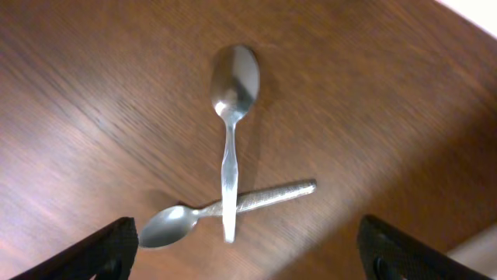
Prompt: Say the move that gets the fingers lined up with the steel spoon located at (x=235, y=82).
a: 0.8 cm to the left / 3.7 cm down b: 0.8 cm to the left / 3.7 cm up
Response: b

Prompt: Along the tool's pointing axis, how far past the tip is the steel spoon located at (x=235, y=82)?
a: 31.6 cm b: 4.1 cm c: 16.0 cm d: 8.1 cm
Response: d

